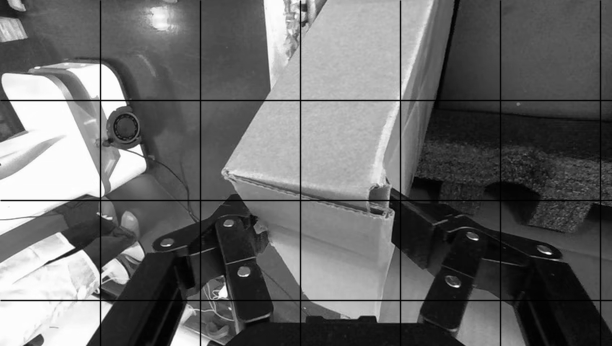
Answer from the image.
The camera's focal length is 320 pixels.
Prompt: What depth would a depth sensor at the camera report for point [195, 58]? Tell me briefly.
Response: Depth: 18.9 inches.

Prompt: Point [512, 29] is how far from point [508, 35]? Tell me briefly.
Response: The distance is about 0.2 inches.

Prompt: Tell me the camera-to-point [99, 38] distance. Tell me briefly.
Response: Point [99, 38] sits about 21.6 inches away.

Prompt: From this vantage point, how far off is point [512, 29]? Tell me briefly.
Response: Roughly 11.9 inches.

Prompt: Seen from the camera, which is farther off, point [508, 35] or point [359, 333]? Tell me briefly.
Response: Point [508, 35] is deeper.

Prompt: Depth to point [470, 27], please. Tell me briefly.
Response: 12.5 inches from the camera.

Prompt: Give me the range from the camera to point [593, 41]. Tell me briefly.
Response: It's 11.1 inches away.

